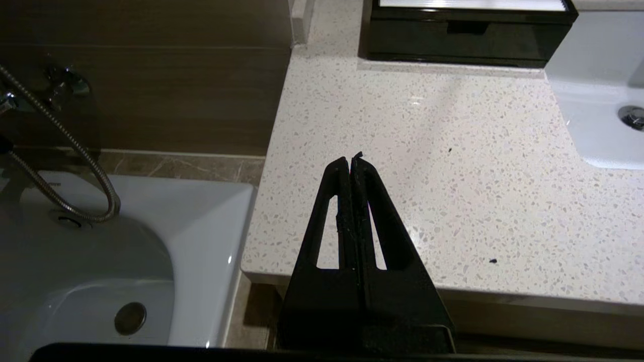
> Kindly provide the distance between the spot at (x=261, y=206) and the bathtub at (x=101, y=262). No need to be exact.
approx. 0.69m
> How far back from the lens is the bathtub at (x=101, y=262)? No need to be exact.
approx. 0.78m
> Depth estimate for the spot at (x=634, y=259), please. No need to be exact.
approx. 0.26m
> Check: the spot at (x=18, y=313) nearer than 2m to camera? True or false?
true
